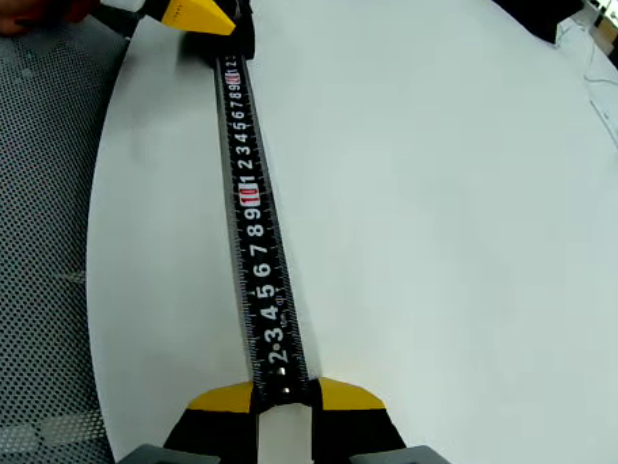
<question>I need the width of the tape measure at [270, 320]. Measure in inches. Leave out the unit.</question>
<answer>0.9</answer>
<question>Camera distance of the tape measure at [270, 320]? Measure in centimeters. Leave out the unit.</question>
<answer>11.5</answer>
